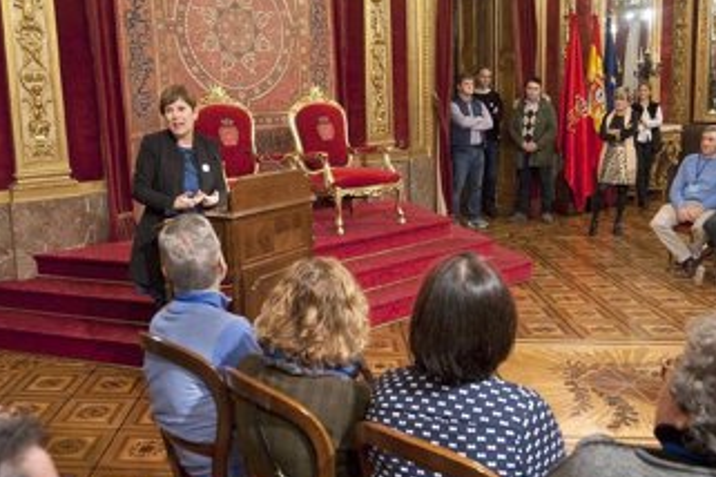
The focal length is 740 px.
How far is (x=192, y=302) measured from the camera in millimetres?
2088

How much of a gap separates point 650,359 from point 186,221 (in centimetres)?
282

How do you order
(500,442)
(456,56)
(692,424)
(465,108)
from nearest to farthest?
(692,424)
(500,442)
(465,108)
(456,56)

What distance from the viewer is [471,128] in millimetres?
7020

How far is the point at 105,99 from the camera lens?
504 centimetres

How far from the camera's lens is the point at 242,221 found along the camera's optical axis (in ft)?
12.3

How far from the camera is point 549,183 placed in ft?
25.4

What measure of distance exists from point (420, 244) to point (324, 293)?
3.95 metres

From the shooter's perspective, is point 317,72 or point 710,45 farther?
point 710,45

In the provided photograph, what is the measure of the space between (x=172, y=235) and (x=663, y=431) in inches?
55.1

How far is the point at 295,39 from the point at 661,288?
3.43m

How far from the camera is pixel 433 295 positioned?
146 centimetres

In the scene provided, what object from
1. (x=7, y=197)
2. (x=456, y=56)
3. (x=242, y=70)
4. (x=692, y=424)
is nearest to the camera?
(x=692, y=424)

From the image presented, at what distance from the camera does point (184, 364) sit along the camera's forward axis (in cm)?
180

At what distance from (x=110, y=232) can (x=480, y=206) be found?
12.2ft

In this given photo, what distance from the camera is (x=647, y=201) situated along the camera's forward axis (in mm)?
8764

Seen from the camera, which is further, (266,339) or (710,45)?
(710,45)

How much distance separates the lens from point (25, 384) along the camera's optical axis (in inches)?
151

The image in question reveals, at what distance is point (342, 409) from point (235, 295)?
2225mm

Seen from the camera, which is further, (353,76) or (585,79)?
(585,79)

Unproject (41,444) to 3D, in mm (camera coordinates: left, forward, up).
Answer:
(403, 988, -262)

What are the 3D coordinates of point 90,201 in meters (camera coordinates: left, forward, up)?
(1.80, 5.11, 0.26)

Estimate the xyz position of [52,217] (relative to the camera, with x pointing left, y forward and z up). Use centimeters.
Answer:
(198, 494, 15)
